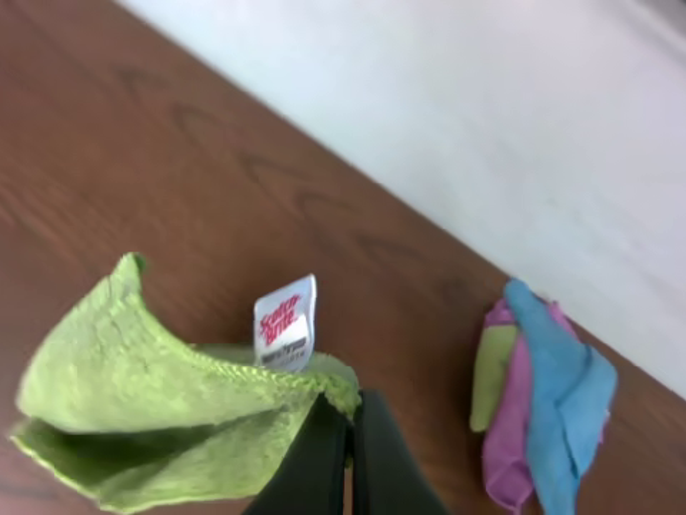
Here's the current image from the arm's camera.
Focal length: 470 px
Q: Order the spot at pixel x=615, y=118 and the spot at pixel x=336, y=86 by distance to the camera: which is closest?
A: spot at pixel x=615, y=118
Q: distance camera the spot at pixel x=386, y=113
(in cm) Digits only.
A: 64.1
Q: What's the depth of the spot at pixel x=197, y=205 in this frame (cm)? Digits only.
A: 58.8
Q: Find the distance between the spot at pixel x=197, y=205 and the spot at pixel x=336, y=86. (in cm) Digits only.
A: 25.2
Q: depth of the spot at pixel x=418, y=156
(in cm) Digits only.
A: 66.8
